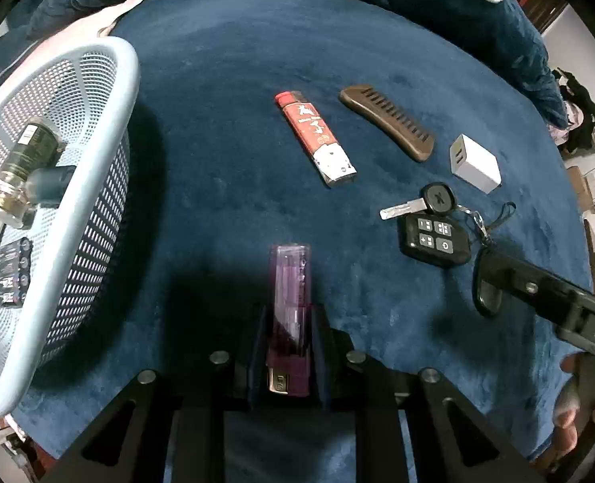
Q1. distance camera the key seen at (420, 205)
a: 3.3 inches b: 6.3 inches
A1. b

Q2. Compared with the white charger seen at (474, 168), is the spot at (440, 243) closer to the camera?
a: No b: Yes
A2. b

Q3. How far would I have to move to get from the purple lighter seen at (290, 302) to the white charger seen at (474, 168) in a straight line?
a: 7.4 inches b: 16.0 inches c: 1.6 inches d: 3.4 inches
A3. a

